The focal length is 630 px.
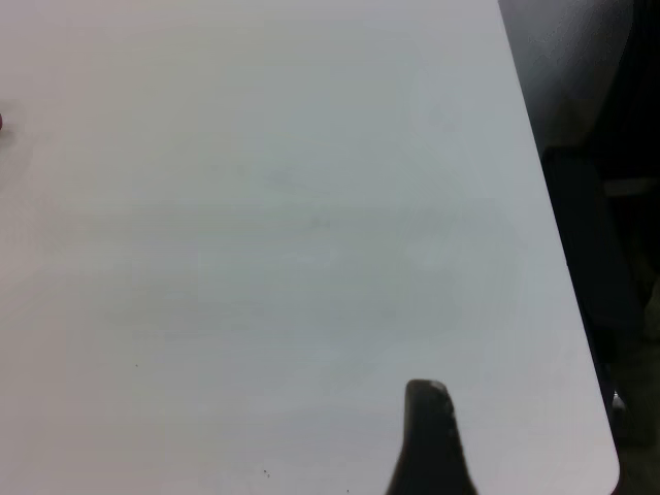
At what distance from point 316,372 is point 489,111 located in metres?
0.317

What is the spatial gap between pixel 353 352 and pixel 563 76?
78.0 centimetres

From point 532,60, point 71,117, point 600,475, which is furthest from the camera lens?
point 532,60

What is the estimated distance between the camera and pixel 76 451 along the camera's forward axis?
449 millimetres

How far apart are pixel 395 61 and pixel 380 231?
20.9 cm

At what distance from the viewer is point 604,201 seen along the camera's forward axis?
77.7 cm

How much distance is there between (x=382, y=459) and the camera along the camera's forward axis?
0.452 metres

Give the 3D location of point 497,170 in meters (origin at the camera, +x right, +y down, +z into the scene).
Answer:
(0.161, -0.076, 0.584)

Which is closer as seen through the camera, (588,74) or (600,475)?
(600,475)

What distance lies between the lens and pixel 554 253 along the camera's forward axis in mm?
541

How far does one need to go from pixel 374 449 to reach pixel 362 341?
83 mm

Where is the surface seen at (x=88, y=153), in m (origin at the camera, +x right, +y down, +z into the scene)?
(-0.217, -0.092, 0.581)

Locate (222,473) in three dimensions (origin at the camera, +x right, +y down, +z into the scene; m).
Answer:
(-0.072, 0.156, 0.444)

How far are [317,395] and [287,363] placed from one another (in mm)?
34

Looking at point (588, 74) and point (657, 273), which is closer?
point (657, 273)

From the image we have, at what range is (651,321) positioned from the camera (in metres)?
0.765

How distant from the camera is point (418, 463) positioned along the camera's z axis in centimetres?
9.5

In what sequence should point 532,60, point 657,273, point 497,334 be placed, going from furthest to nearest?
1. point 532,60
2. point 657,273
3. point 497,334

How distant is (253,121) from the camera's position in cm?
60.6

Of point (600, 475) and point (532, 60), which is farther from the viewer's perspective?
point (532, 60)

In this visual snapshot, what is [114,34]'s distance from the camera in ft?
2.163

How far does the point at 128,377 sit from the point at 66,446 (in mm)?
62

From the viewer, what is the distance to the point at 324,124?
607 mm
